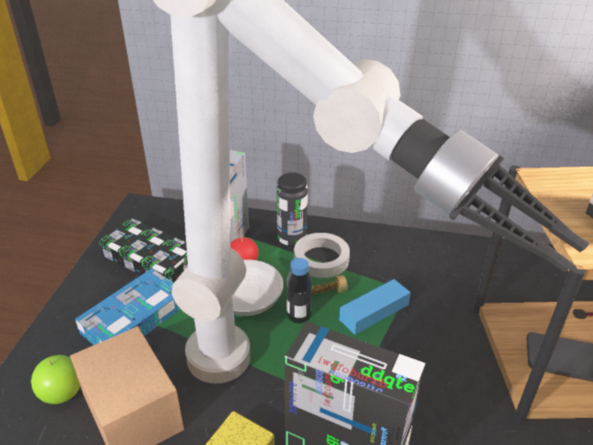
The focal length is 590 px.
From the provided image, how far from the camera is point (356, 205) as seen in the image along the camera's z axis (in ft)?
4.672

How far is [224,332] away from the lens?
903 mm

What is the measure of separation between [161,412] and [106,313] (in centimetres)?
25.3

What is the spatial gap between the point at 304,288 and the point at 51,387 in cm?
42.0

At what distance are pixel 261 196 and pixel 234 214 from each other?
1.030 ft

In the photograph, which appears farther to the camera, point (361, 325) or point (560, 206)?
point (361, 325)

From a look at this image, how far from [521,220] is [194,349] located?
0.813 meters

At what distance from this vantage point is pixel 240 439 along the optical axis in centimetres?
81.9

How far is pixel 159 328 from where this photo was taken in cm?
103.0

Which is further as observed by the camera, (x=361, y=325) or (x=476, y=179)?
(x=361, y=325)

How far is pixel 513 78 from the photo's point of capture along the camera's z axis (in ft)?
3.846

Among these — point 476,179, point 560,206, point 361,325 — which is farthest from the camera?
point 361,325

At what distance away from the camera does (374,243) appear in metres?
1.220

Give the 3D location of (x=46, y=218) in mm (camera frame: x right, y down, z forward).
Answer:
(-1162, -18, 2707)

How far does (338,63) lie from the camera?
0.650 m

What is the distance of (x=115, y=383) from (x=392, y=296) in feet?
1.613

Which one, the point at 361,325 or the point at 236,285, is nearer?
the point at 236,285

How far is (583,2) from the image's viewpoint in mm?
1069

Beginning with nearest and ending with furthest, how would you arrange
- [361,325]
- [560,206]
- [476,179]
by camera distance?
[476,179] → [560,206] → [361,325]

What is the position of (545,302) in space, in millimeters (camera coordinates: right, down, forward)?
(437, 140, 1066)

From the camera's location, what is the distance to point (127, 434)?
31.69 inches

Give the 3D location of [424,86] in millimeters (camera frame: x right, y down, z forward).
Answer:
(257, -274, 1217)

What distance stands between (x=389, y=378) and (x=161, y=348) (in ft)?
1.497
